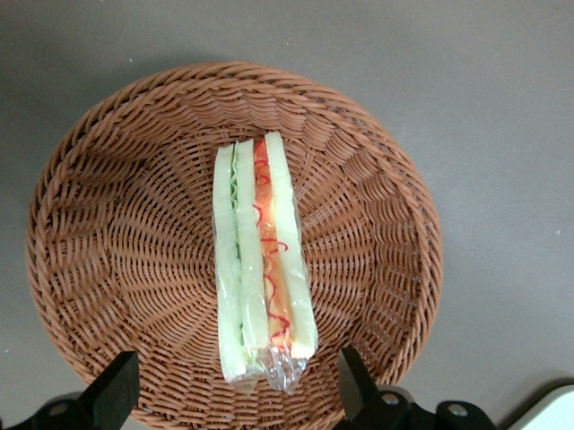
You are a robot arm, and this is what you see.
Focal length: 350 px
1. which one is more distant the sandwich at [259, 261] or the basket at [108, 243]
The basket.
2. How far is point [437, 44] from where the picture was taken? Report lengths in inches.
10.0 in.
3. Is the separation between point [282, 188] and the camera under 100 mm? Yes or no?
No.
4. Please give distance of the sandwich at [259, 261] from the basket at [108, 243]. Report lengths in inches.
6.3 in.
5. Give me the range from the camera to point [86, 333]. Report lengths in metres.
0.272 m.
